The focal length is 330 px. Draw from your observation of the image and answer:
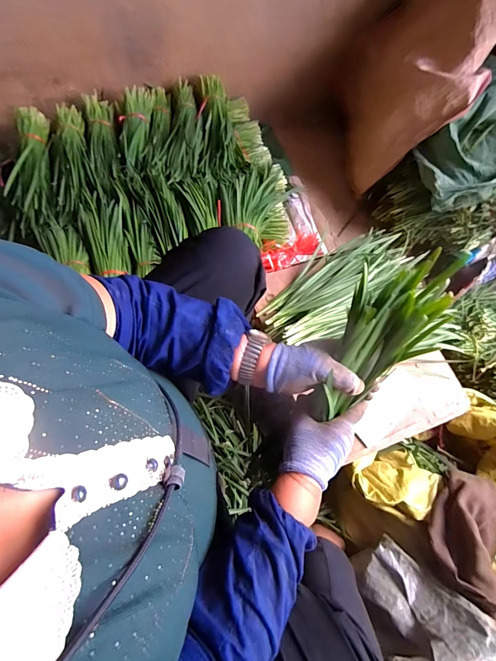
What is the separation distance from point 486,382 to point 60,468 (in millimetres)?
1025

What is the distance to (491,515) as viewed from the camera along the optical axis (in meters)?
0.600

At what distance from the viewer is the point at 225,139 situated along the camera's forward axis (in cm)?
100.0

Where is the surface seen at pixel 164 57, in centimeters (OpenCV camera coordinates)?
(-26.9, -87.9, 104.9)

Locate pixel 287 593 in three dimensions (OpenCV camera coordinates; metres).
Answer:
(0.042, 0.282, 0.351)

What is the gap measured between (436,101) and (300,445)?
1.032 meters

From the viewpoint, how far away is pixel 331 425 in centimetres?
42.8

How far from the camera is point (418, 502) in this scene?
0.614 m

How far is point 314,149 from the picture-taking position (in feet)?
4.298

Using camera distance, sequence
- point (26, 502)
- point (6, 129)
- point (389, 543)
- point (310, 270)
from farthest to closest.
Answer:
point (6, 129)
point (310, 270)
point (389, 543)
point (26, 502)

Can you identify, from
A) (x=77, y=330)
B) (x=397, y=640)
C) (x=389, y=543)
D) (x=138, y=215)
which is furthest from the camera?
(x=138, y=215)

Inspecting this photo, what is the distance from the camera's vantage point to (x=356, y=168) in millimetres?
1171

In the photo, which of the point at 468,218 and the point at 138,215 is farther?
the point at 468,218

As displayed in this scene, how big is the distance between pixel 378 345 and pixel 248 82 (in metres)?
1.353

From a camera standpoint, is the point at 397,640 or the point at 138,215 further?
the point at 138,215

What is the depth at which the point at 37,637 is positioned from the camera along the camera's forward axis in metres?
0.168

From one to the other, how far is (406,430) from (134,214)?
0.867 metres

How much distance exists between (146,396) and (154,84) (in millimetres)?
1235

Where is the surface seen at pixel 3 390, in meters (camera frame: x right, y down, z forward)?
(-0.148, 0.036, 0.197)

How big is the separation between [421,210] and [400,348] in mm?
857

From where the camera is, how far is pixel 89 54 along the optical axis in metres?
0.996

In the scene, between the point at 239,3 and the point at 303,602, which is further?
the point at 239,3

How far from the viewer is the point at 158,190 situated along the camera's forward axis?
0.909 m
